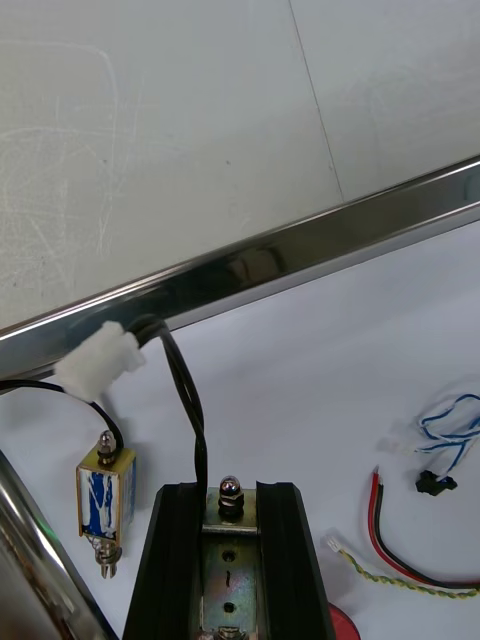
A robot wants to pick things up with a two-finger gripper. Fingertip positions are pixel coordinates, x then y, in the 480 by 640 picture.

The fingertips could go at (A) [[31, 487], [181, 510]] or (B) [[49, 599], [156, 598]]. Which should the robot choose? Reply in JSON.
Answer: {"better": "A", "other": "misses"}

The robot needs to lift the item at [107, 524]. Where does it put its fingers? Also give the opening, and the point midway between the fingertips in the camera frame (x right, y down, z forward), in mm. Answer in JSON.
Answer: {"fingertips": [[50, 499], [165, 505]], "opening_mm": 41, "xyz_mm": [-44, 70, 143]}

